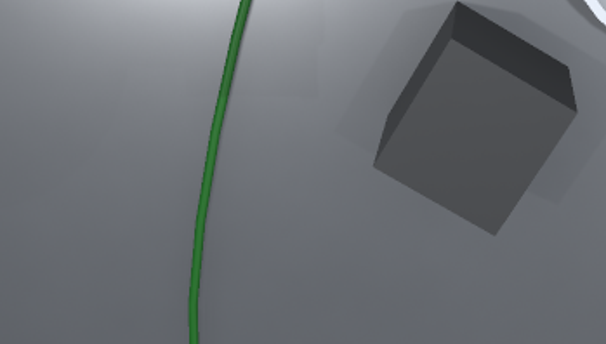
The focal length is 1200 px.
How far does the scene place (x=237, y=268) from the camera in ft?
1.42

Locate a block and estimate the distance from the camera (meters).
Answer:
[476, 119], 0.348 meters

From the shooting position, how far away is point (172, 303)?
0.44 m

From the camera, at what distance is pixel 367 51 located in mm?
399

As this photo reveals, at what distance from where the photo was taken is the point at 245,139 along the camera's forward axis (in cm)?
41.6

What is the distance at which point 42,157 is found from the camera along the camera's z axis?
43.0 cm
